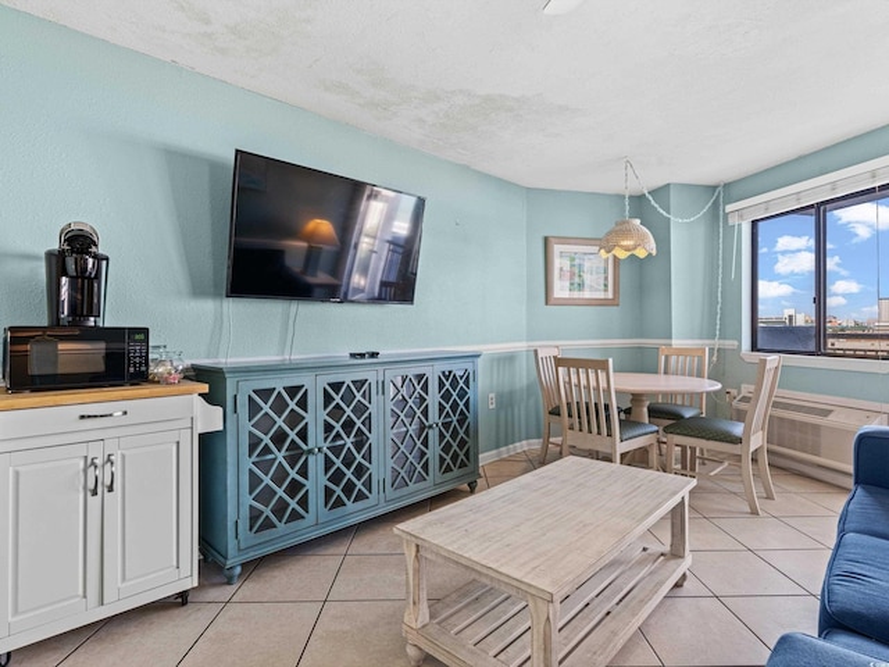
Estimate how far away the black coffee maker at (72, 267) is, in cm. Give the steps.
Opposite edges: (76, 221), (76, 326)
True span ≈ 39.7 cm
Span in pixels = 326 − 221 = 105 px
Focal length ≈ 460 px
Depth = focal length × true span / span in pixels = 460 × 39.7 / 105 = 173.9 cm
